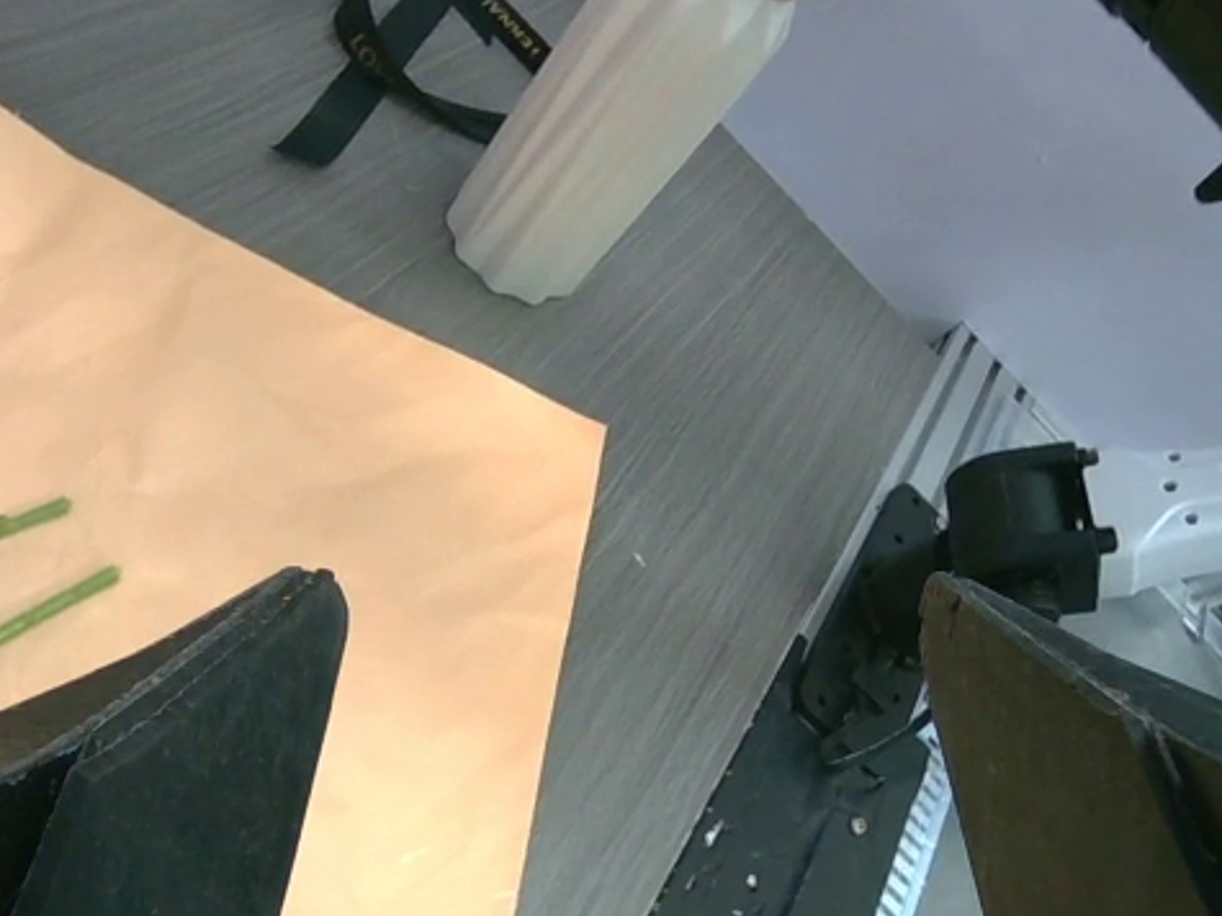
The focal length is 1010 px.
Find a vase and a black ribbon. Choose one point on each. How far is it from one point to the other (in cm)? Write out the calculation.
Vase: pixel (688, 14), depth ~ 40.3 cm
Black ribbon: pixel (379, 50), depth ~ 55.5 cm
Offset in the image plane ~ 17.2 cm
Depth offset = 55.5 - 40.3 = 15.2 cm
Total distance = sqrt(offset in the image plane**2 + depth offset**2) = sqrt(17.2**2 + 15.2**2) = 23.0 cm
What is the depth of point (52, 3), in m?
0.46
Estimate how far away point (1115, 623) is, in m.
0.73
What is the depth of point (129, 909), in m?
0.09
